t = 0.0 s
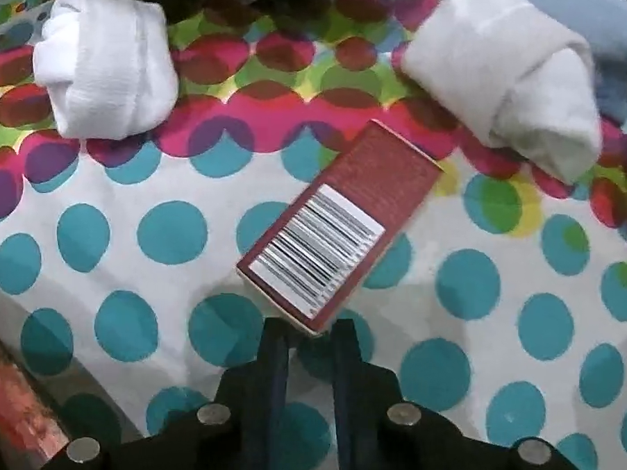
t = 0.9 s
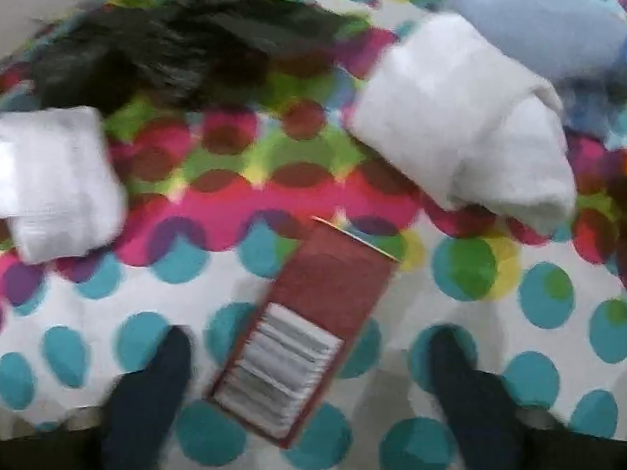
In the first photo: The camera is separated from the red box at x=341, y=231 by 4.5 inches.
